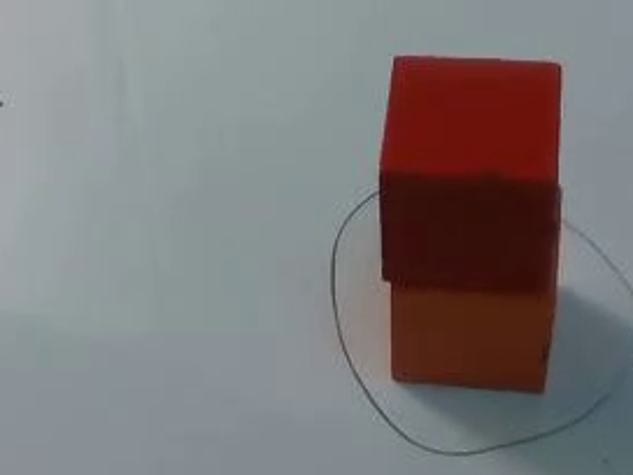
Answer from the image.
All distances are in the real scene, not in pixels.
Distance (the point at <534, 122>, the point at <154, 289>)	168 mm
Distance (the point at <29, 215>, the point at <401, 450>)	181 mm
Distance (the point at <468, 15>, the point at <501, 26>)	16 mm
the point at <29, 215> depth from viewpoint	544 mm
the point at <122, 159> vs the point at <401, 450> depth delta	105 mm
